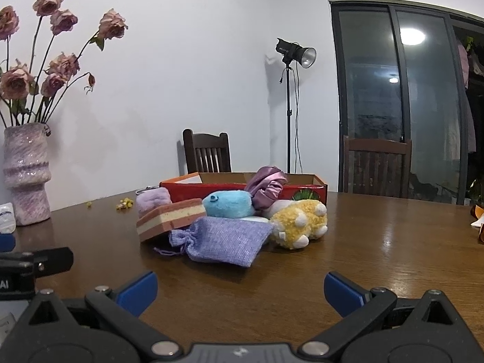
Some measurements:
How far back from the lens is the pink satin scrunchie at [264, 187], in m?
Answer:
0.389
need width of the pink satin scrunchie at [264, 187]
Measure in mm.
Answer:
70
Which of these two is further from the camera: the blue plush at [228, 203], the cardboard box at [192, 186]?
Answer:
cardboard box
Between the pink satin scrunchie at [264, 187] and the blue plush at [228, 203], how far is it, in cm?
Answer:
6.4
